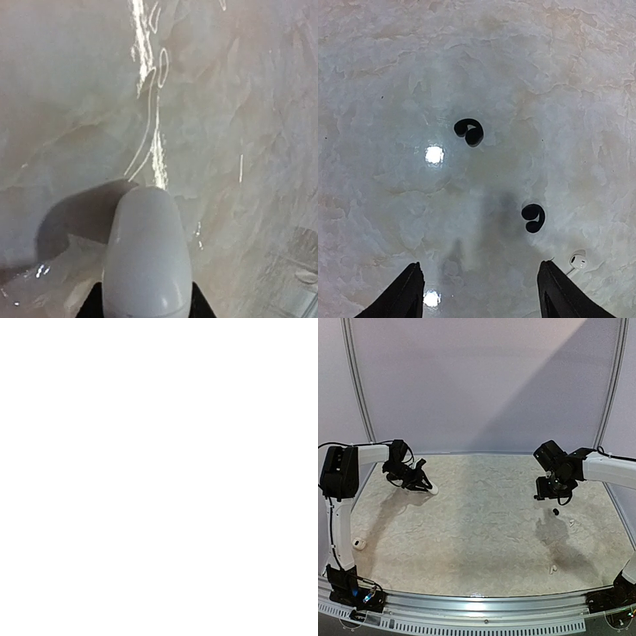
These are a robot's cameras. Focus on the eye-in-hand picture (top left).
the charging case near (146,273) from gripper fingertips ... 30 millimeters
